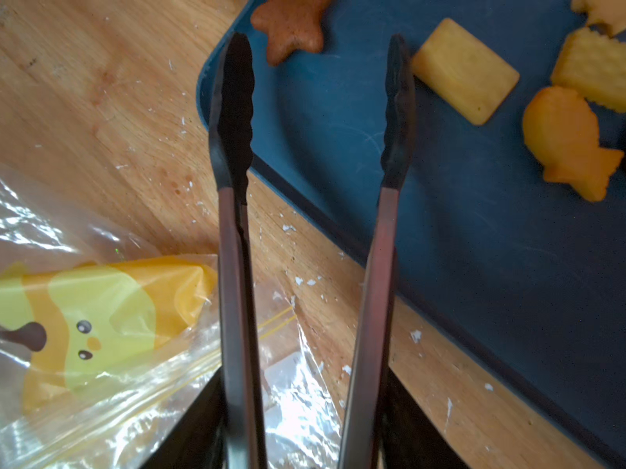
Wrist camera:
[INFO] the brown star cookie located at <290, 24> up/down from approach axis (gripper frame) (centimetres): up by 12.1
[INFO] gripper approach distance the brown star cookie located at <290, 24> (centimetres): 13.7
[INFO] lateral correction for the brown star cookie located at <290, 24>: left
